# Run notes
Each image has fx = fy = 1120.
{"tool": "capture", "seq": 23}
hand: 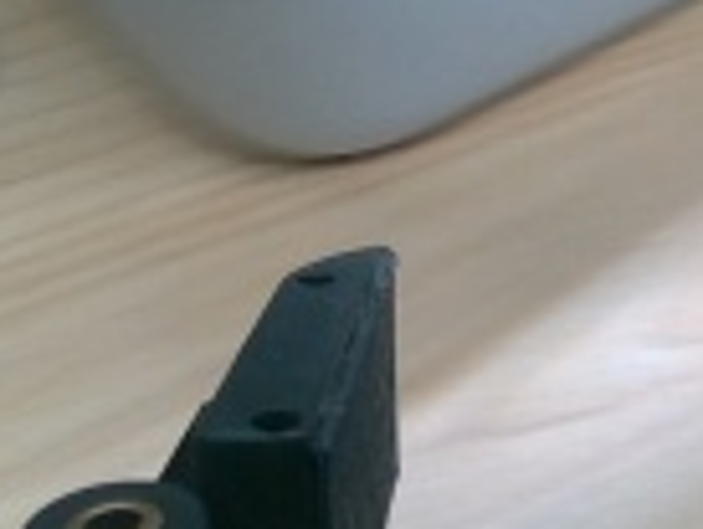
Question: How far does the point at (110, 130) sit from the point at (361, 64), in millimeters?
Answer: 47

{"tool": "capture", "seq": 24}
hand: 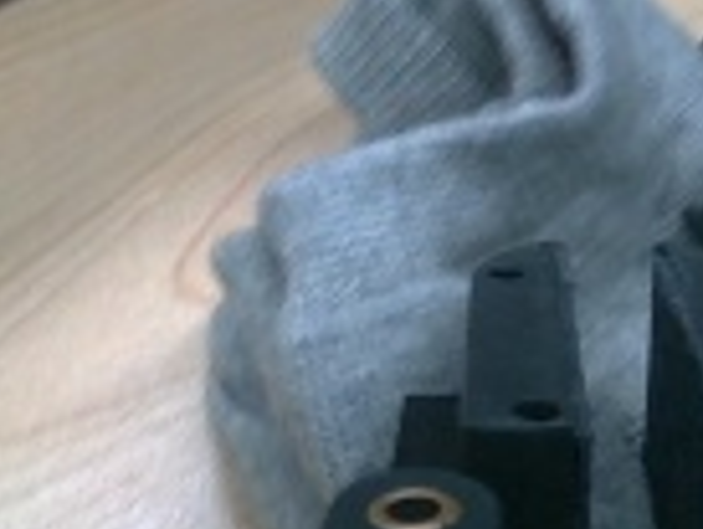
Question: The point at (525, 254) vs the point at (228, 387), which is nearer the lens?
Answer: point at (525, 254)

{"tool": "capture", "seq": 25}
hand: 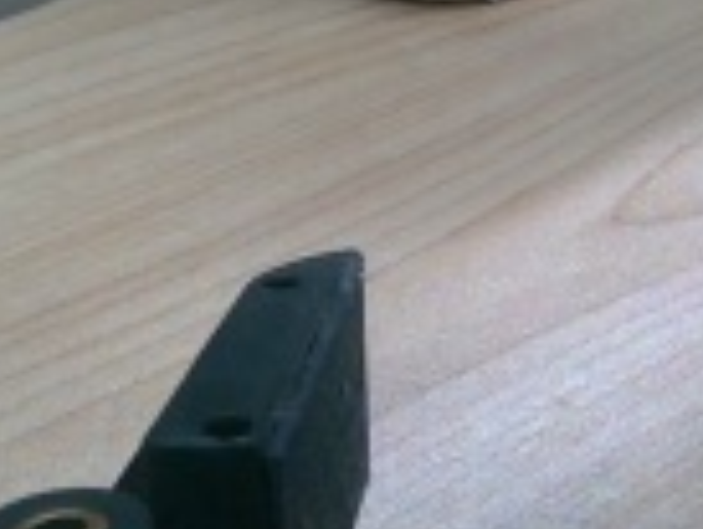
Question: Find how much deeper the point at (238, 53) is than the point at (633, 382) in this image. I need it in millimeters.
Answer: 42

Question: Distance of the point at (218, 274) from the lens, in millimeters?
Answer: 152

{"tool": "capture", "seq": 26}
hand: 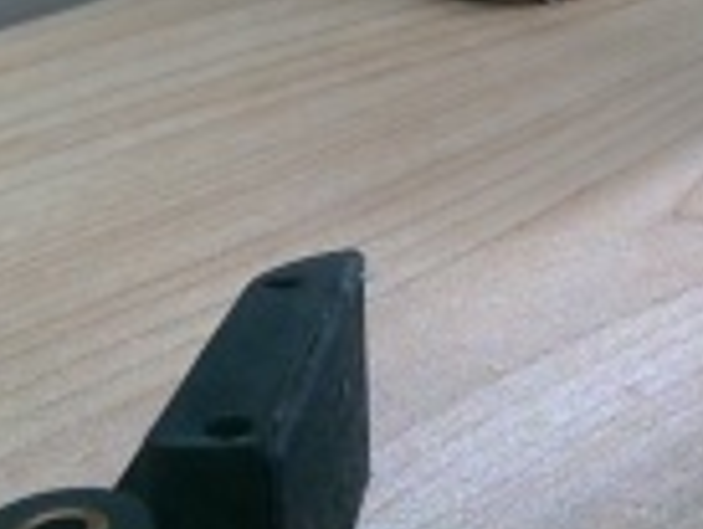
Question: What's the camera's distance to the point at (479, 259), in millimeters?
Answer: 155

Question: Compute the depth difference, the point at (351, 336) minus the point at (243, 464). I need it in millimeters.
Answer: 24

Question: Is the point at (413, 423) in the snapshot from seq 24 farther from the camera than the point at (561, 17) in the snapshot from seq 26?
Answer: no

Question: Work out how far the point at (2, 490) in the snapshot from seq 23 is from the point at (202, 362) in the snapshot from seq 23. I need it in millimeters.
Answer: 30

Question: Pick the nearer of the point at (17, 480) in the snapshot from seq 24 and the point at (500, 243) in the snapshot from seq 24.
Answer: point at (500, 243) in the snapshot from seq 24

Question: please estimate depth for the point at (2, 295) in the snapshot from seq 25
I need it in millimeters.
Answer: 149

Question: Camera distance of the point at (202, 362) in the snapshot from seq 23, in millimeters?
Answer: 156

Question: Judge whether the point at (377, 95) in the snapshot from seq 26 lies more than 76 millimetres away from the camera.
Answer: yes

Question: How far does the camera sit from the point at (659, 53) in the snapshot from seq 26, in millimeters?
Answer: 187

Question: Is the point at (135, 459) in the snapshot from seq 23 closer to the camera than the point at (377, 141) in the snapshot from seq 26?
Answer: yes

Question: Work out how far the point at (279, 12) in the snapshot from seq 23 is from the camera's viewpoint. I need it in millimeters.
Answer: 153

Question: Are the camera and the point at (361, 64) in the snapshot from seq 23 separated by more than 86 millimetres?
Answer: yes

